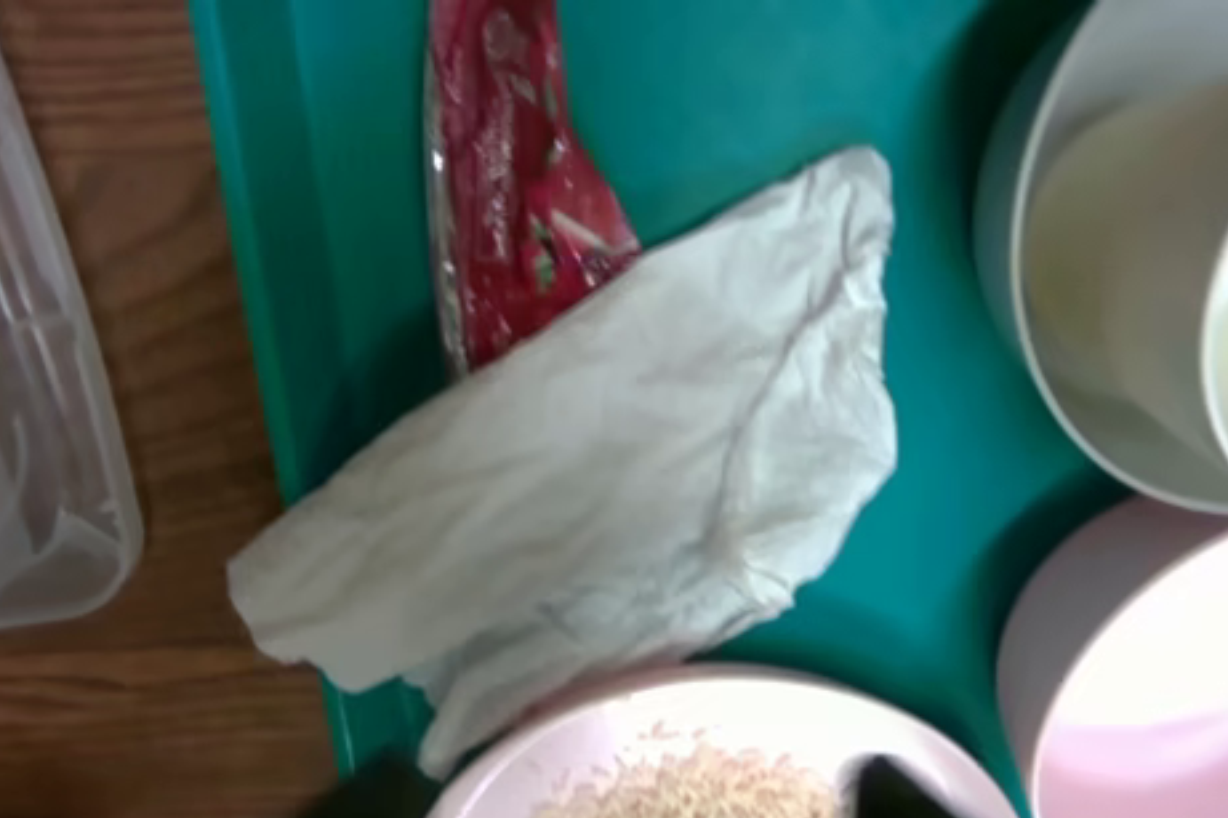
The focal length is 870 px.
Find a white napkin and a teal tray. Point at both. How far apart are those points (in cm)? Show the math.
White napkin: pixel (592, 515), depth ≈ 19.9 cm
Teal tray: pixel (728, 89), depth ≈ 18.7 cm
Difference in the image plane ≈ 9.7 cm
Depth difference = 19.9 - 18.7 = 1.2 cm
Distance = √(difference in the image plane² + depth difference²) = √(9.7² + 1.2²) = 9.8 cm
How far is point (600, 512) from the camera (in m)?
0.199
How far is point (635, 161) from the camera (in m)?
0.191
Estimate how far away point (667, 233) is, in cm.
19.6
